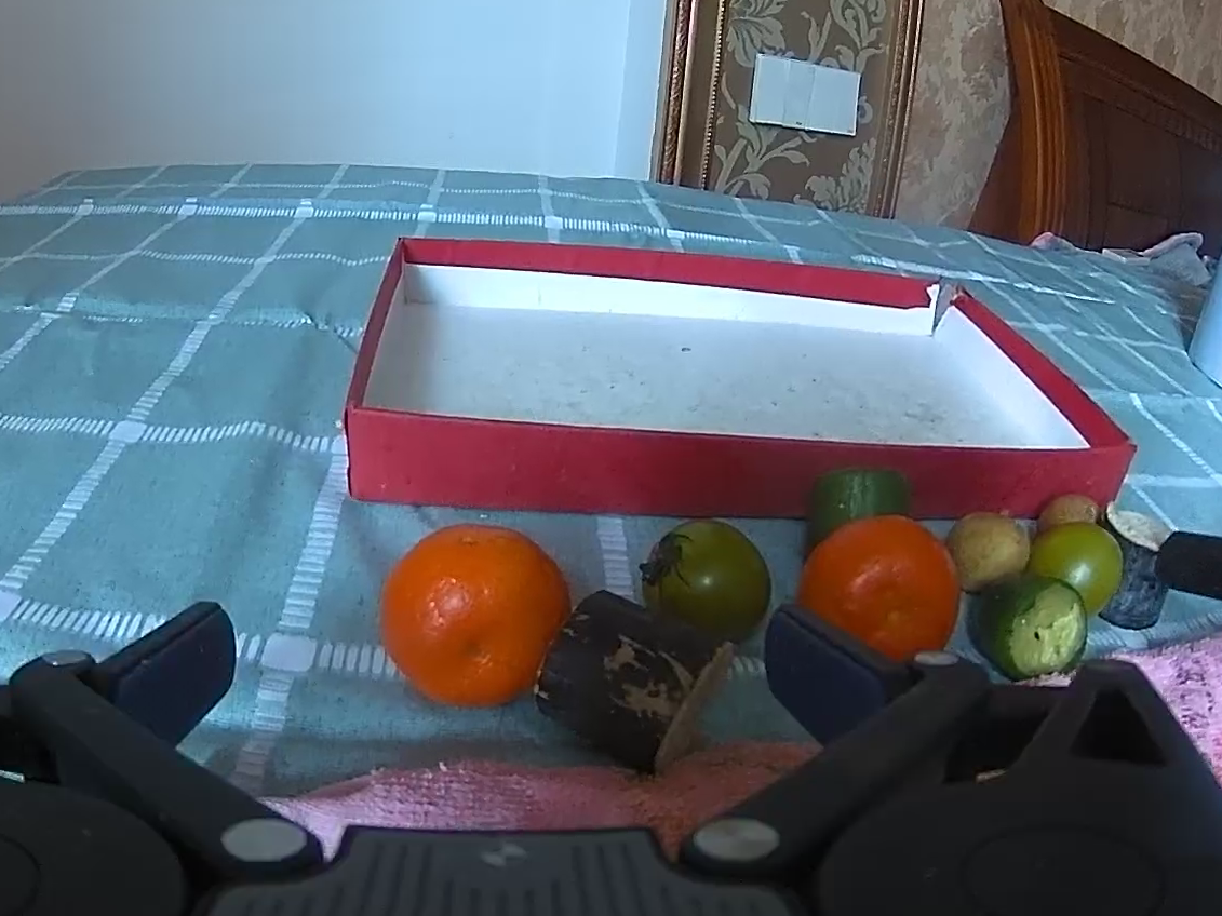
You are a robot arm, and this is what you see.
1. how wide would u say the big orange located at (471,609) is
a) 3.9cm
b) 6.0cm
a) 3.9cm
2. What is the distance between the camera and the green tomato located at (1077,556)?
a) 20.6cm
b) 115.7cm
c) 65.1cm
d) 36.6cm
a) 20.6cm
3. Along the viewing direction, how far away is the big orange located at (471,609)?
a) 16.9cm
b) 57.5cm
c) 106.2cm
d) 31.1cm
a) 16.9cm
